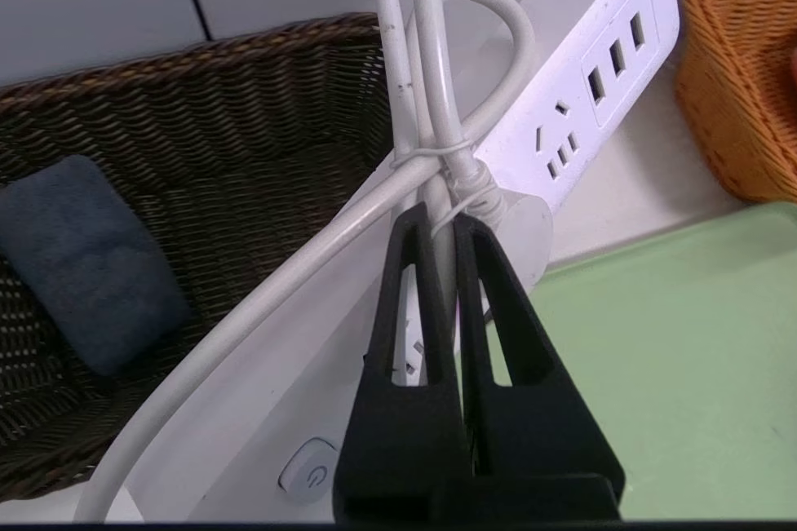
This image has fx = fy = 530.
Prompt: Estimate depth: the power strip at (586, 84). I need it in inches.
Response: I'd say 8.1 in.

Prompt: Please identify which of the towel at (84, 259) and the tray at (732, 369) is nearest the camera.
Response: Closer: the towel

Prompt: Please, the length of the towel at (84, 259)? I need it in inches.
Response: I'd say 4.5 in.

